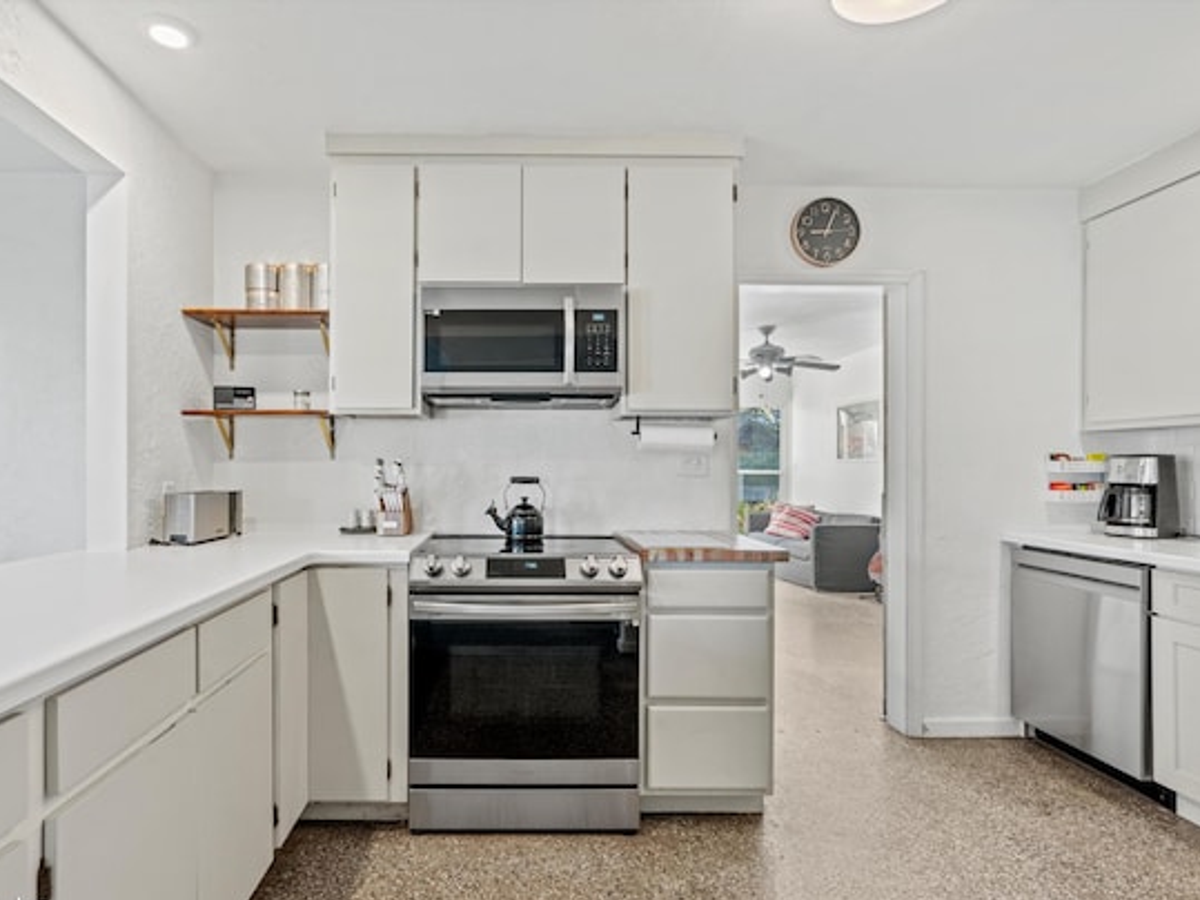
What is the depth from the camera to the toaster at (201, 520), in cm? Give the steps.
Opposite edges: (162, 518), (242, 518)
Real size parallel to the image plane ≈ 28.6 cm
Size in pixels = 242 - 162 = 80 px
Focal length ≈ 710 px
Distance = focal length * real size / size in pixels = 710 * 28.6 / 80 = 253.8 cm
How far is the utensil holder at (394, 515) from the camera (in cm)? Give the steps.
Opposite edges: (395, 488), (395, 535)
Real size parallel to the image plane ≈ 19.6 cm
Size in pixels = 535 - 488 = 47 px
Distance = focal length * real size / size in pixels = 710 * 19.6 / 47 = 296.1 cm
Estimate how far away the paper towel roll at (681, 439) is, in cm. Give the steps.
Opposite edges: (637, 437), (716, 439)
Real size parallel to the image plane ≈ 32.6 cm
Size in pixels = sqrt((716 - 637)^2 + (439 - 437)^2) = 79 px
Distance = focal length * real size / size in pixels = 710 * 32.6 / 79 = 293.0 cm
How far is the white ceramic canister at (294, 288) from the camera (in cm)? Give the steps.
Opposite edges: (294, 262), (294, 308)
Real size parallel to the image plane ≈ 18.8 cm
Size in pixels = 308 - 262 = 46 px
Distance = focal length * real size / size in pixels = 710 * 18.8 / 46 = 290.2 cm
